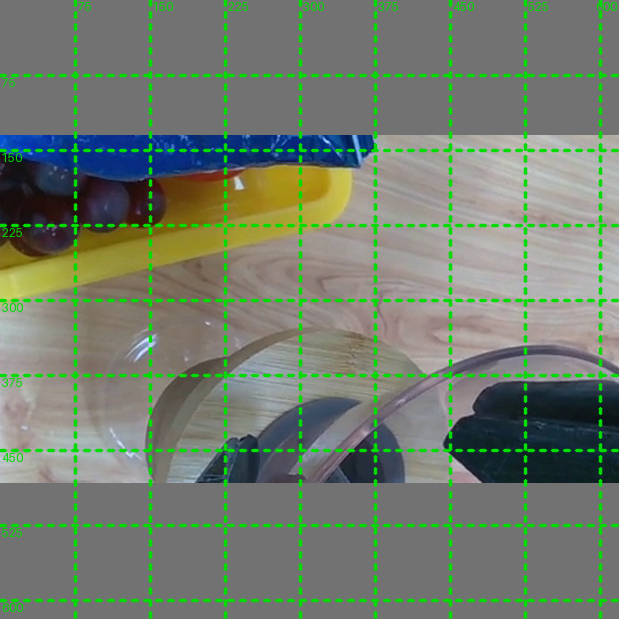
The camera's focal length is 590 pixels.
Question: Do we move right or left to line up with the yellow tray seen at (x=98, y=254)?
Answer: Left.

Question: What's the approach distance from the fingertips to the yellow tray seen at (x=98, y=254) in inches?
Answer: Approx. 3.6 inches.

